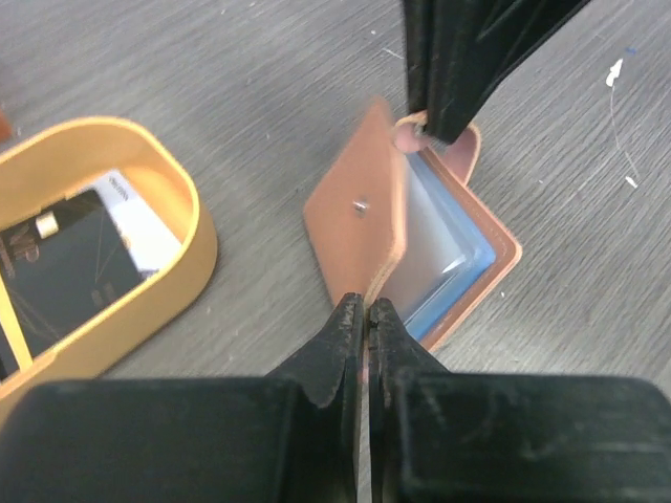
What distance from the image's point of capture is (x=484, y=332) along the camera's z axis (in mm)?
215

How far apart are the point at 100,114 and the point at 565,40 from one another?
31.1cm

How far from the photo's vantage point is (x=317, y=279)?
231 mm

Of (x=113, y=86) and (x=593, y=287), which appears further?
(x=113, y=86)

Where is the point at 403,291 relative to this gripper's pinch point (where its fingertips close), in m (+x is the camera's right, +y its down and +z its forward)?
(0.015, -0.004, 0.012)

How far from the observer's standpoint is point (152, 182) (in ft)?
0.818

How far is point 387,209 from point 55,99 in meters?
0.249

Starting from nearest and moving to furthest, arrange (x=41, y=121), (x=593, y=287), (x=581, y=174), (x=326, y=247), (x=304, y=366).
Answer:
(x=304, y=366), (x=326, y=247), (x=593, y=287), (x=581, y=174), (x=41, y=121)

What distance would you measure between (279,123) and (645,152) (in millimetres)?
223

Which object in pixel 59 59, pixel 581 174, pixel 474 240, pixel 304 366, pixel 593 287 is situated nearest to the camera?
pixel 304 366

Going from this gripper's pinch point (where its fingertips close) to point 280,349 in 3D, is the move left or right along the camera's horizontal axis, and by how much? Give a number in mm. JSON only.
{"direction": "left", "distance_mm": 35}

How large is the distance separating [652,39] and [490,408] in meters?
0.381

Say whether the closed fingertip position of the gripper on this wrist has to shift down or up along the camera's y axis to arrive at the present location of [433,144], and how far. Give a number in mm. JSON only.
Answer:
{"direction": "up", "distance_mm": 61}

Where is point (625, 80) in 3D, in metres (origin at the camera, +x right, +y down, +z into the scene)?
(0.193, -0.115, 0.286)

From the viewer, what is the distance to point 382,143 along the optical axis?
0.174 metres

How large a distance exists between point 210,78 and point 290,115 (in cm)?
6.2

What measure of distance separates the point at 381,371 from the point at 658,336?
19.6 cm

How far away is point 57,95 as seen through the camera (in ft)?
0.967

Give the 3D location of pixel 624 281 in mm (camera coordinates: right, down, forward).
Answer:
(150, 16, 223)

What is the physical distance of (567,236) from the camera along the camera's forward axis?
0.774ft

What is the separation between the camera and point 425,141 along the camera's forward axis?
163mm

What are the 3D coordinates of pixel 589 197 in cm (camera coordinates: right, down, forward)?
(14.5, -3.1, 24.6)

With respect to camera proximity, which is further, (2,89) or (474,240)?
(2,89)

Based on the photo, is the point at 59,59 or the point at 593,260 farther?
the point at 59,59

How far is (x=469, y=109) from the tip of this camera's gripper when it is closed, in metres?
0.076

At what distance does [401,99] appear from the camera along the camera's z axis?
284mm

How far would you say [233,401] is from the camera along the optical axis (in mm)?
34
